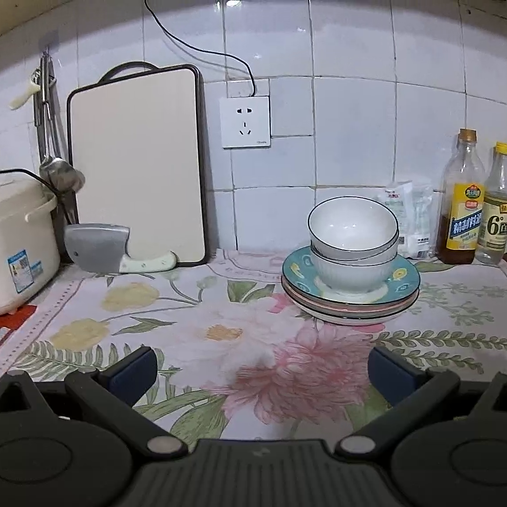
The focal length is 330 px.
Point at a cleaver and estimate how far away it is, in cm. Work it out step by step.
Position in the image: (94, 246)
Edge pixels: (120, 225), (120, 273)
Size in the image = 273 - 225 = 48 px
True size: about 8.9 cm
Depth = focal length * true size / size in the image = 330 * 8.9 / 48 = 61.2 cm
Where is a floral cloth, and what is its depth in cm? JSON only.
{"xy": [249, 367], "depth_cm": 36.0}
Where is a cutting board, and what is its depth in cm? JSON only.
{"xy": [134, 128], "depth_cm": 52.4}
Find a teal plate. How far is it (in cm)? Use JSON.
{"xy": [298, 268], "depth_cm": 50.1}
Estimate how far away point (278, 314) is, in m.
0.453
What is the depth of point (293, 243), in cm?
63.9
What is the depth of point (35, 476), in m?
0.042
